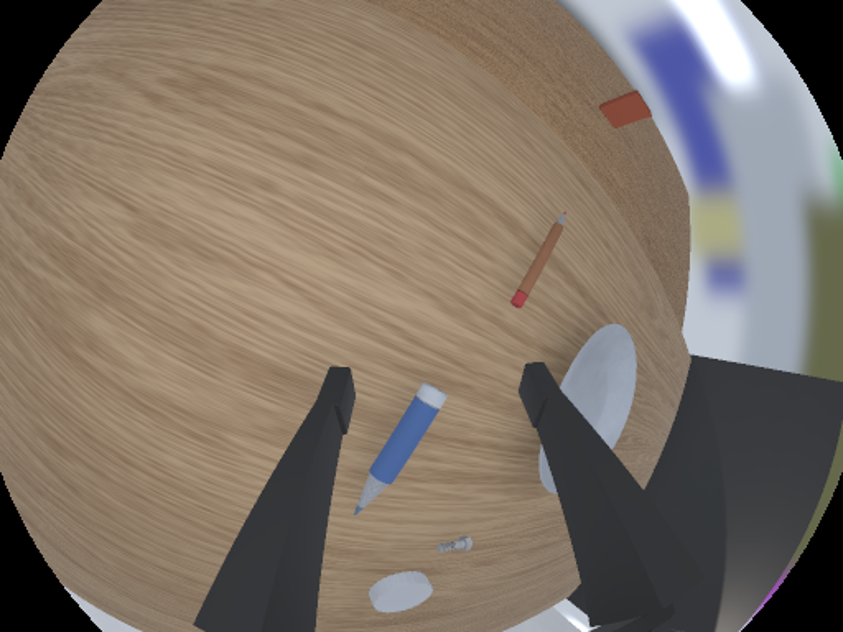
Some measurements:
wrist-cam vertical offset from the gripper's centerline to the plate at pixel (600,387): 9 cm down
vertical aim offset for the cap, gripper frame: 19 cm down
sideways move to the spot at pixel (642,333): 28 cm right
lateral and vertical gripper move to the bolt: 2 cm right, then 16 cm down
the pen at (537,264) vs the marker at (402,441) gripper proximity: The marker
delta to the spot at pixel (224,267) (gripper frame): 10 cm left, then 6 cm up, then 1 cm forward
